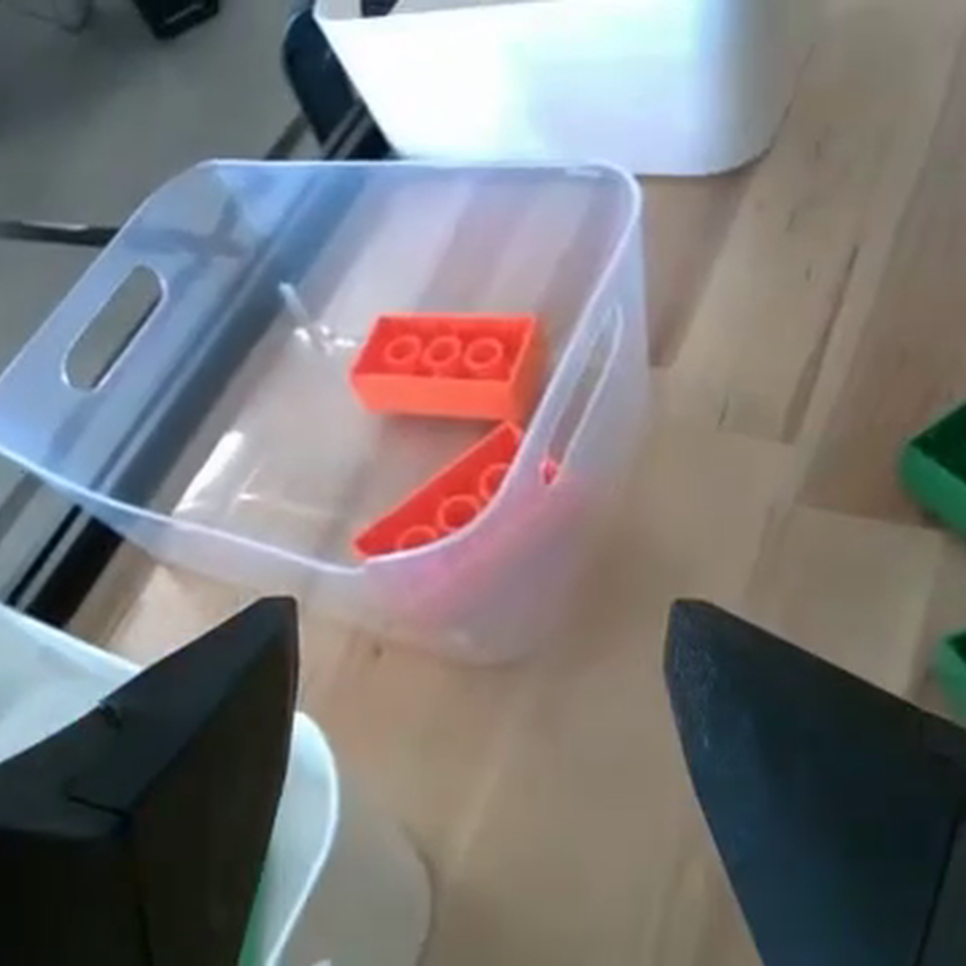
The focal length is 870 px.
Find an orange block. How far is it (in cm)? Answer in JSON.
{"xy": [450, 364], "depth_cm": 30.7}
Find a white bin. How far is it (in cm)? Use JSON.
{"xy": [641, 84], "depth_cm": 32.5}
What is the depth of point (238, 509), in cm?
33.9
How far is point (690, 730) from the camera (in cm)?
9.8
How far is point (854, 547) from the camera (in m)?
0.244
